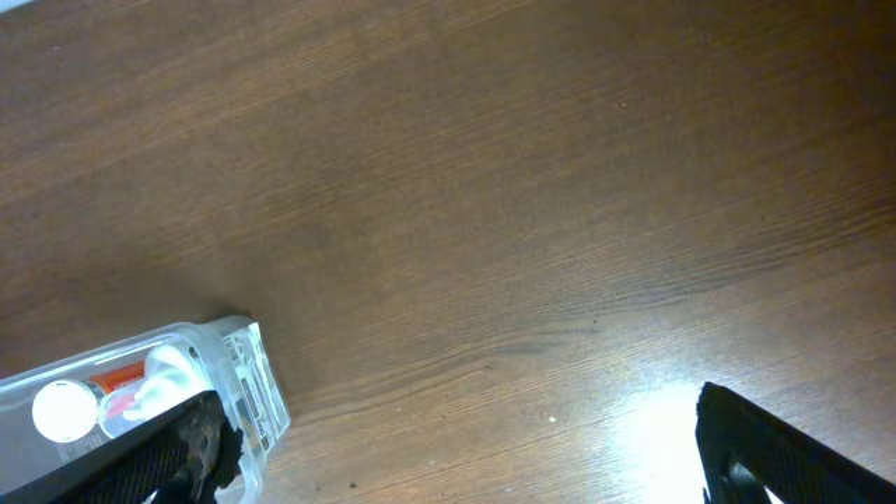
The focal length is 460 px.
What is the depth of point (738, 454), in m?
0.076
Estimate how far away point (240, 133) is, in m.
0.382
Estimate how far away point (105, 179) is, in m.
0.386
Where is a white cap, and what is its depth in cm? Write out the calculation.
Position in the image: (63, 408)
Edge pixels: (32, 410), (97, 410)
Size in pixels = 97 - 32 = 65 px
True size ≈ 3.6 cm
Distance from the camera = focal length × true size / size in pixels = 460 × 3.6 / 65 = 25.5 cm
